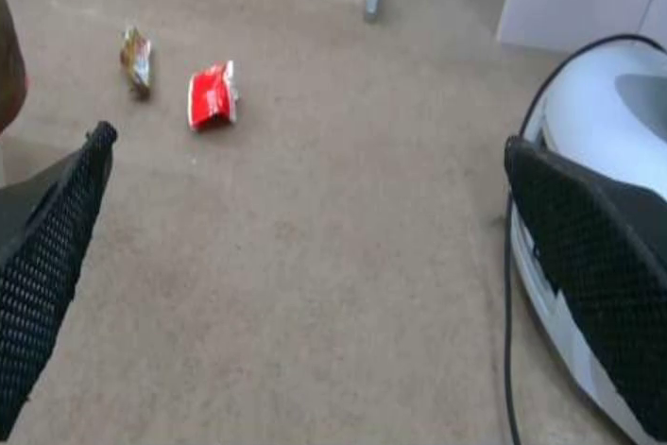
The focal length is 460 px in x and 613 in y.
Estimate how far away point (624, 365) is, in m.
0.084
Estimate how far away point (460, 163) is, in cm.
88.3
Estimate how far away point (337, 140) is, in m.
0.892
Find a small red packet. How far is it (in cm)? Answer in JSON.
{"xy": [213, 94], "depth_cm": 87.3}
